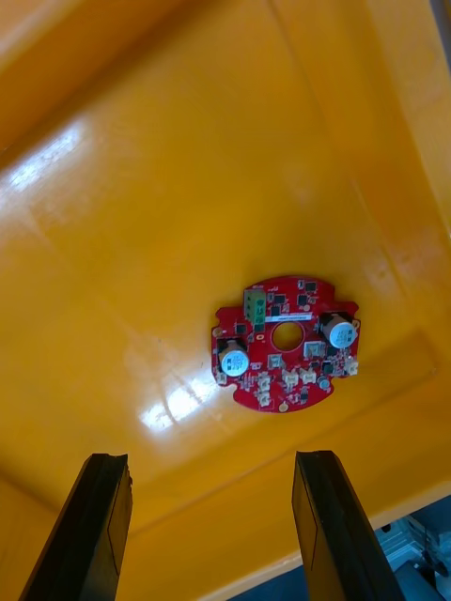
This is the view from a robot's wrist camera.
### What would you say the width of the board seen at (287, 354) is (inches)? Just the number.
3.6

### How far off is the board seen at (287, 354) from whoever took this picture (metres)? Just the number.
0.224

